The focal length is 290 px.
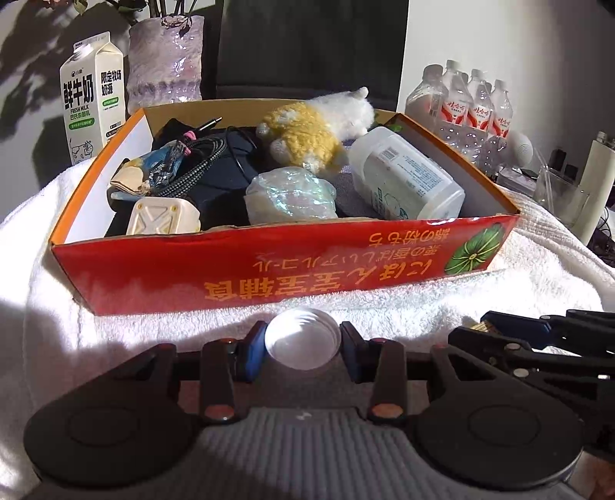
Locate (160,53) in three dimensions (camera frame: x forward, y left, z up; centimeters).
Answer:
(27.0, 18.9, 26.6)

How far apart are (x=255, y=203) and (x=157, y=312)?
0.308 feet

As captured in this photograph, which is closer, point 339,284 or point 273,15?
point 339,284

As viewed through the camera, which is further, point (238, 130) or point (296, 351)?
point (238, 130)

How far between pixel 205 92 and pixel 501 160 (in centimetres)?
57.5

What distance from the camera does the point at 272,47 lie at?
11.90 inches

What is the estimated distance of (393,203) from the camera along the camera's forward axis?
0.184m

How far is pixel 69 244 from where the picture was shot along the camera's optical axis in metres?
0.111

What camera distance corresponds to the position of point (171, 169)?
202 mm

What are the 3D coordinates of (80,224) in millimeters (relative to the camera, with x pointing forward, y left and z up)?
(138, 140, 20)

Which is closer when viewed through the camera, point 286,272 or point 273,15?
point 286,272

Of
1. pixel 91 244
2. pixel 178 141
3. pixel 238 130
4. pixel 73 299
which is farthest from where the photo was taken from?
pixel 238 130

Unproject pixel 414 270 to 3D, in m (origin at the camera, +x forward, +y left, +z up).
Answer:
(0.192, -0.077, -0.010)

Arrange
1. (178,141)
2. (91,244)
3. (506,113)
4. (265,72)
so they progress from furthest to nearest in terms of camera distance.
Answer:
(506,113)
(265,72)
(178,141)
(91,244)

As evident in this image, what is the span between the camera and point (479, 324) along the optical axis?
162 mm

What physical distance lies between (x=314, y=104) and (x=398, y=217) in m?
0.145

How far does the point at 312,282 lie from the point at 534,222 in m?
0.292

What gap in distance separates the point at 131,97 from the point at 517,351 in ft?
1.606

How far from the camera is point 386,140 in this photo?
7.39 inches

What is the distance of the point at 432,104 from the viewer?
1.447 feet

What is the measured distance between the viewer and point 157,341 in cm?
15.4

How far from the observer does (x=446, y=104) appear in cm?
41.9

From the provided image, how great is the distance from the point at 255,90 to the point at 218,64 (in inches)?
2.53
